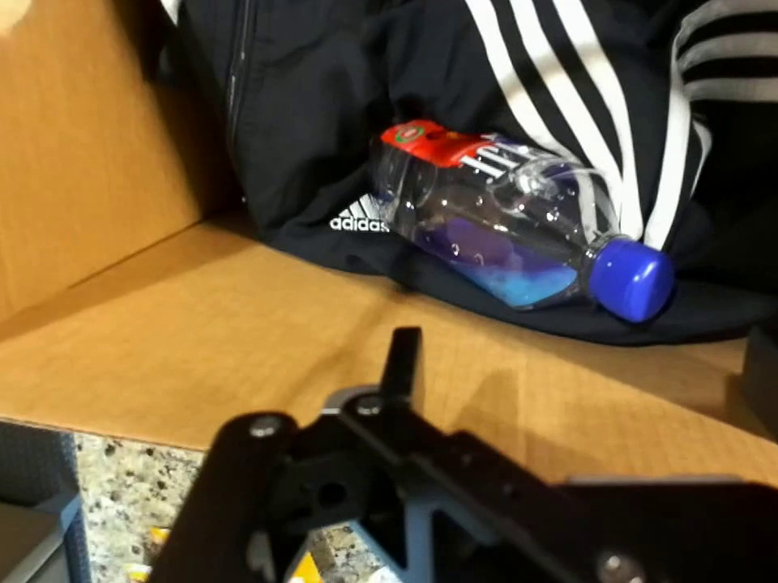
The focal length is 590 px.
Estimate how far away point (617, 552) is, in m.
0.07
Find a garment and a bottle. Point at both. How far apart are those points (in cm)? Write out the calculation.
Garment: pixel (319, 97), depth ≈ 28.1 cm
Bottle: pixel (514, 214), depth ≈ 25.1 cm
Difference in the image plane ≈ 10.8 cm
Depth difference = 28.1 - 25.1 = 3.0 cm
Total distance = √(difference in the image plane² + depth difference²) = √(10.8² + 3.0²) = 11.2 cm
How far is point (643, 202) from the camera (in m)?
0.26
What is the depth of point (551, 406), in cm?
22.7
